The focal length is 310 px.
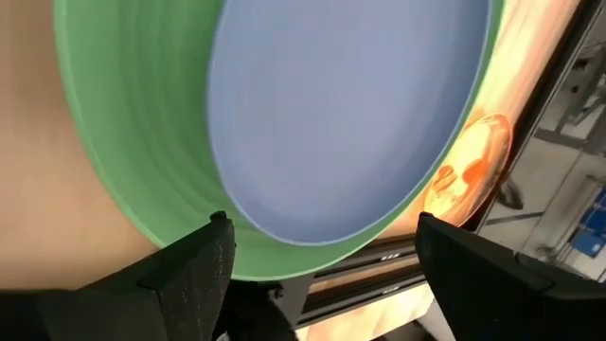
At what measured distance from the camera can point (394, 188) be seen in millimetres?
220

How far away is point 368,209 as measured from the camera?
210mm

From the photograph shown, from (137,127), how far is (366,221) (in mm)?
146

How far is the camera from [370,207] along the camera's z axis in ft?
0.69

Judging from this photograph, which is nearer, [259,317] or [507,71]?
[259,317]

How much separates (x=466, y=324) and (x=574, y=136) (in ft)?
10.66

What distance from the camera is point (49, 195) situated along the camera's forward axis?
14.5cm

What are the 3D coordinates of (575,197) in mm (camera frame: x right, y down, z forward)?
(3044, 282, 3378)

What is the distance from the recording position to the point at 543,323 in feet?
0.20

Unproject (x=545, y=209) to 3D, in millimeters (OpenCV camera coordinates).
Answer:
(2663, 410, 3310)

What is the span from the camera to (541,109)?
38.4 centimetres

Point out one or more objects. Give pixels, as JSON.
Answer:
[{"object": "blue plate", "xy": [349, 104]}, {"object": "green plate", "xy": [123, 180]}]

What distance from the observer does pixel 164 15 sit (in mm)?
133

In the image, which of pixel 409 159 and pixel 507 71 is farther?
pixel 507 71

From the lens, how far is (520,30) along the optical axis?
1.011ft

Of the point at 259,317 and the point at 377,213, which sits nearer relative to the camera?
the point at 259,317

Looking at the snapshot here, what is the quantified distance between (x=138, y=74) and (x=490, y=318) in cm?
15.3

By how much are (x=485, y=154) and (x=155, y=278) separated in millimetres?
412
